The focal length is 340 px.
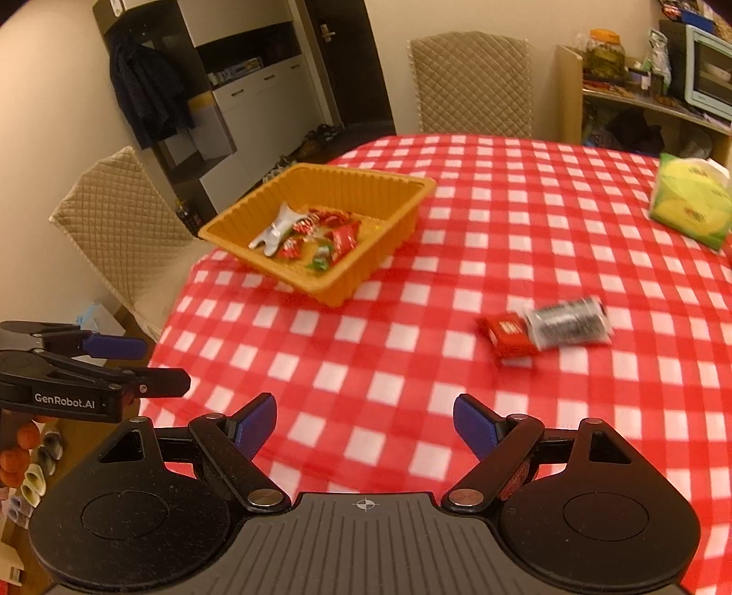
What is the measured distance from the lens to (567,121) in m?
0.897

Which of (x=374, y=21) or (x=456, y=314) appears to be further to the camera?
(x=374, y=21)

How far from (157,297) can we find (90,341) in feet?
3.421

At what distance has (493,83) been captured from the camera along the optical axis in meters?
0.917

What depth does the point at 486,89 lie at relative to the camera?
0.940m

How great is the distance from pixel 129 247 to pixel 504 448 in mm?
1396

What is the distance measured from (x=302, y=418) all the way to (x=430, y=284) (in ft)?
0.616

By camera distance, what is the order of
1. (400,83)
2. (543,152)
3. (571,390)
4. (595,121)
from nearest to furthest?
(571,390) → (543,152) → (595,121) → (400,83)

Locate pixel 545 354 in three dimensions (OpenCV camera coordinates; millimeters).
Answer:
(161, 34, 275)

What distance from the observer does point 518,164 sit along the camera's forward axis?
50.3 centimetres

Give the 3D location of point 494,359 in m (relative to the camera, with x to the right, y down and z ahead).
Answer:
(0.113, 0.038, 0.287)

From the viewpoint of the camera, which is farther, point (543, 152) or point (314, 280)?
point (543, 152)

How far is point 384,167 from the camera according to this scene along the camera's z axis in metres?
0.582

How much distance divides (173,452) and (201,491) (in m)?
0.034

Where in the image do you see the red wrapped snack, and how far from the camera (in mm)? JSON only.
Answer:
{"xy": [508, 337], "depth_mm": 269}

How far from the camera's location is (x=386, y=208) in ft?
1.460

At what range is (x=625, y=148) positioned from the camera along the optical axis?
0.884m

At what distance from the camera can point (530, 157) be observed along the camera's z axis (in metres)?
0.516
